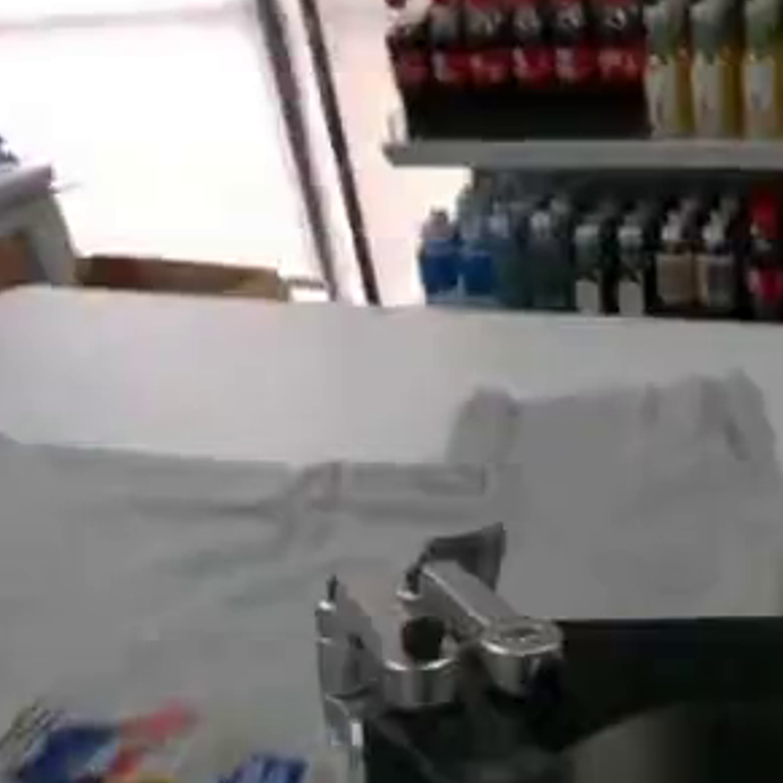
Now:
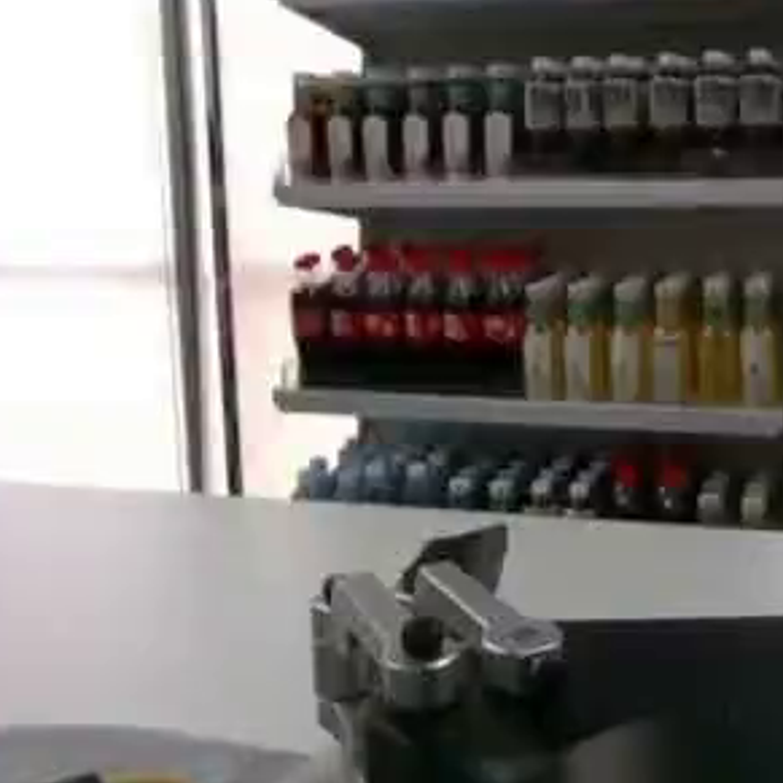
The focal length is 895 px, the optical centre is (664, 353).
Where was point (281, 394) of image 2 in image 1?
[390, 148]
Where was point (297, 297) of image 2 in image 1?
[392, 41]
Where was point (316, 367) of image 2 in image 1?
[423, 116]
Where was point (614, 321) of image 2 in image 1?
[745, 47]
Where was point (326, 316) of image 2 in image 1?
[427, 60]
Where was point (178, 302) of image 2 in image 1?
[267, 40]
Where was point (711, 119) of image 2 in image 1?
out of view
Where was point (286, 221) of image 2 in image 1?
out of view
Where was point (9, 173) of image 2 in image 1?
out of view
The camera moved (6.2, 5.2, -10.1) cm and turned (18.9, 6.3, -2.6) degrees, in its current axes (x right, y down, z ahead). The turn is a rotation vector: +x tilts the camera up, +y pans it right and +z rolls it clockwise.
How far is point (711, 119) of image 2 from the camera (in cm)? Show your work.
Same point in image 1: out of view, so can't triangulate
Depth ≈ 141.6 cm
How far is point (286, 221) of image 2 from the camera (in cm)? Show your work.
Same point in image 1: out of view, so can't triangulate
Depth ≈ 222.1 cm
